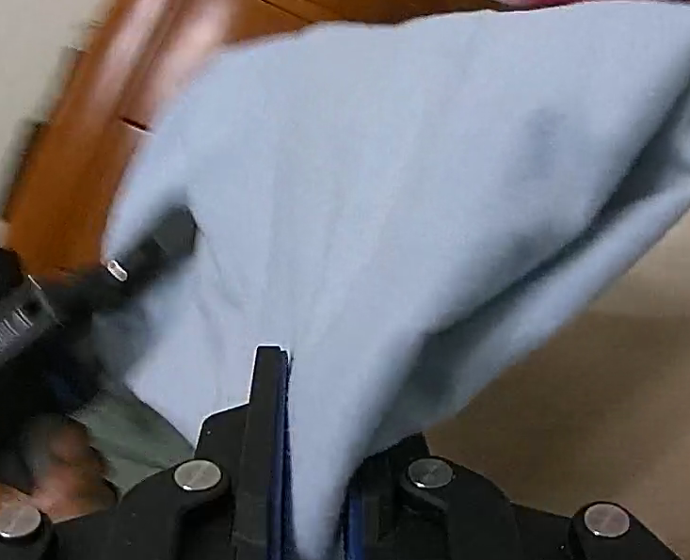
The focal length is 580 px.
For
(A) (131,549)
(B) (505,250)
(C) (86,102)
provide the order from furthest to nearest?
1. (C) (86,102)
2. (B) (505,250)
3. (A) (131,549)

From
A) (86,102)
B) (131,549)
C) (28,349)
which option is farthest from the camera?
(86,102)

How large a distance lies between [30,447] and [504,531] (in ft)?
0.756

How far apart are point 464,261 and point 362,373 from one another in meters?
0.022

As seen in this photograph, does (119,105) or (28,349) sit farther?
(119,105)

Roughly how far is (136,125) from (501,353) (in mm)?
873

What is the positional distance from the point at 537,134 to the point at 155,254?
182 mm

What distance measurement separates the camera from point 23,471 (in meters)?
0.224

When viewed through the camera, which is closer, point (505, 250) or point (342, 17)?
point (505, 250)

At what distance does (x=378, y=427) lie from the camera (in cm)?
8.5

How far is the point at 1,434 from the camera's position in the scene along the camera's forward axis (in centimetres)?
21.8

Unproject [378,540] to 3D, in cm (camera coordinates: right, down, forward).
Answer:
(0.5, 3.6, 7.3)

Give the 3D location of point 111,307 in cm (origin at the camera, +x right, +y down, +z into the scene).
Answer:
(-9.7, 1.3, 22.8)

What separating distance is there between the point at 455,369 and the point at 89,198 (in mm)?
884

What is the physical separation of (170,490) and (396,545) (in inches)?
1.24

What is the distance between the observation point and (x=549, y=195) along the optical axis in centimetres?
8.1

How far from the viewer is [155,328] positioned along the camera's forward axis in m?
0.232

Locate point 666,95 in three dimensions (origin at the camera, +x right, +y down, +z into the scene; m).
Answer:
(0.050, -0.027, 0.075)

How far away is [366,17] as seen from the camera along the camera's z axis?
874 millimetres

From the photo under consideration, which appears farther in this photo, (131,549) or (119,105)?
(119,105)

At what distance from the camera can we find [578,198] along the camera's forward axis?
0.081 meters

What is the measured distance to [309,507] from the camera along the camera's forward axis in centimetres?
8.1

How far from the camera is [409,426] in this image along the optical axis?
3.50 inches
